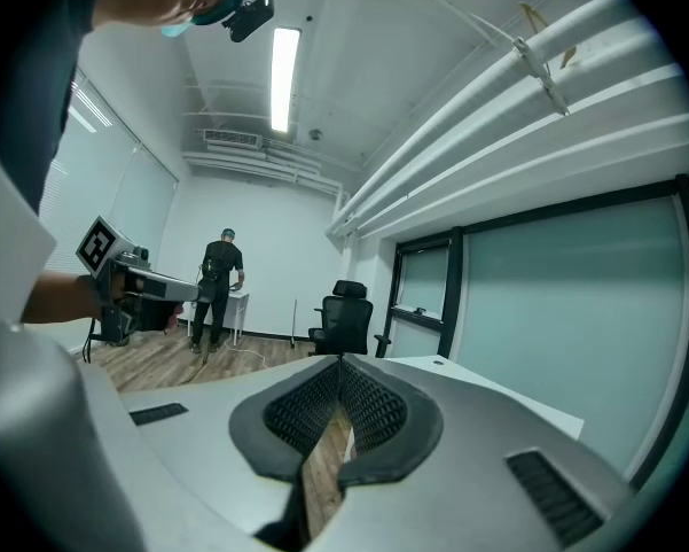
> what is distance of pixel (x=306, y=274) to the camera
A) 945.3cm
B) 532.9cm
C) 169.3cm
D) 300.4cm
D
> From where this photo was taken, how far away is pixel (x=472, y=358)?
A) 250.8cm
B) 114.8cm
B
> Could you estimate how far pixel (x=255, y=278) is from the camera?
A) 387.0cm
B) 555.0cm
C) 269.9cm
C
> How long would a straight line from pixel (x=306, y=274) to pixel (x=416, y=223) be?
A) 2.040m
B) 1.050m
A
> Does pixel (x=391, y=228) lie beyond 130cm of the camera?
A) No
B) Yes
B
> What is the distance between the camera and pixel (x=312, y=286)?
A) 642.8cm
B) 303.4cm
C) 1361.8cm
B
